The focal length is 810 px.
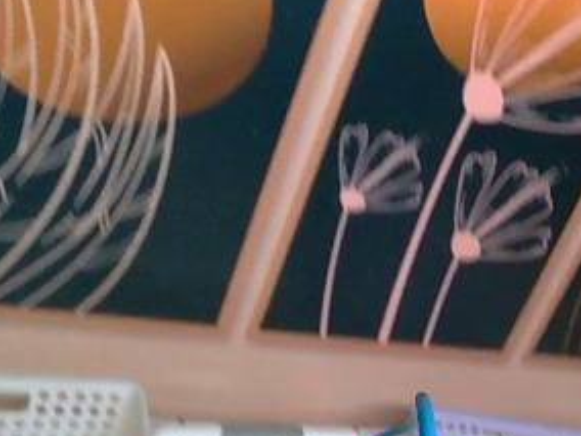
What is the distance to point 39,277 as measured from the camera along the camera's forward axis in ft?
2.469

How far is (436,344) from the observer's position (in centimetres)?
91.2

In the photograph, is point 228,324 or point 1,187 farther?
point 228,324

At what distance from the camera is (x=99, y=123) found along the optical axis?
692mm

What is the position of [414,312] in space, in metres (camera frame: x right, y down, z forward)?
(0.137, 0.103, 0.881)

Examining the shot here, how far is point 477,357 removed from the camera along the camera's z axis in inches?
37.08

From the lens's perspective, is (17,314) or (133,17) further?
(17,314)

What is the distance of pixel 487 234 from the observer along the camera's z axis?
0.849 meters

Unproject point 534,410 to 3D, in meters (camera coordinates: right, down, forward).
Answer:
(0.316, 0.249, 1.016)

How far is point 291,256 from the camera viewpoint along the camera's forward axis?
80.4 centimetres

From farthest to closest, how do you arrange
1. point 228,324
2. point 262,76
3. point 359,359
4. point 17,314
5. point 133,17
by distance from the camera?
point 359,359 → point 228,324 → point 17,314 → point 262,76 → point 133,17

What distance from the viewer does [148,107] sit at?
0.694m

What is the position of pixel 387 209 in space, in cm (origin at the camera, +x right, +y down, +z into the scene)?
(9.8, -0.8, 80.3)

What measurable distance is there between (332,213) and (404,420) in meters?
0.315

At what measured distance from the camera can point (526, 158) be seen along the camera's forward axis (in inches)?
31.87

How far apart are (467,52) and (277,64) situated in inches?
6.99

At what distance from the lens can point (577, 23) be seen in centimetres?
74.2

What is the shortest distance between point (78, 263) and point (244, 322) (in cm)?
17.3

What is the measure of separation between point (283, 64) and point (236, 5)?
0.065 meters

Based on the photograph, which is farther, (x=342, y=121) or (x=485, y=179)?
(x=485, y=179)

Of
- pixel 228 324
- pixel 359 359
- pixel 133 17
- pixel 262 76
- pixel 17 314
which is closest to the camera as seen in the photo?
pixel 133 17

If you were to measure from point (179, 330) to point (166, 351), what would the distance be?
2.6 centimetres

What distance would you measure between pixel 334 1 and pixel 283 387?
0.424 m
